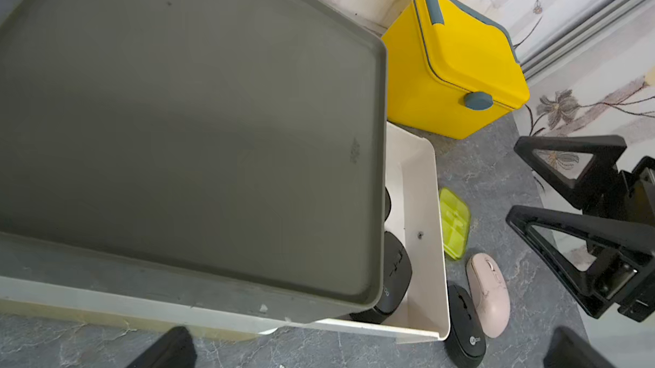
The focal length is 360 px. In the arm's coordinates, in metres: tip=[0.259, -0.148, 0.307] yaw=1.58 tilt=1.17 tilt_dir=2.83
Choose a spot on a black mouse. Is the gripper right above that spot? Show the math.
Black mouse: pixel (464, 343)
Going straight down, the gripper lands at: (241, 367)
Error right in the picture: about 0.348 m
Error up in the picture: about 0.047 m
Picture right, in the arm's axes = (cos(yaw), sin(yaw)) = (cos(1.58), sin(1.58)) = (-0.009, 1.000)
Picture up, in the arm's axes = (-sin(yaw), cos(yaw)) = (-1.000, -0.009)
Move = error right * picture right + error up * picture up = 0.348 * (-0.009, 1.000) + 0.047 * (-1.000, -0.009) = (-0.050, 0.348) m
Target = tip + move = (0.259, -0.148) + (-0.050, 0.348) = (0.209, 0.200) m
Length of the move = sqrt((-0.050)^2 + 0.348^2) = 0.352 m
Lined up (within 0.02 m)? 0.352 >= 0.02, so no
